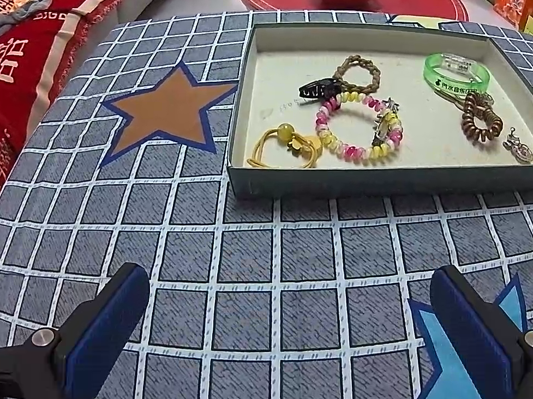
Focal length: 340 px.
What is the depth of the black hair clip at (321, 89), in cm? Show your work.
Physical size ~ 3.9 cm
Opposite edges: (300, 96), (342, 84)
Size in pixels = sqrt((342 - 300)**2 + (96 - 84)**2) = 44 px
Depth = focal length * physical size / size in pixels = 340 * 3.9 / 44 = 30.1 cm
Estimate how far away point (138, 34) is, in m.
0.42
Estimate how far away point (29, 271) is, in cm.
19.4
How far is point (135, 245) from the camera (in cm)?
21.1
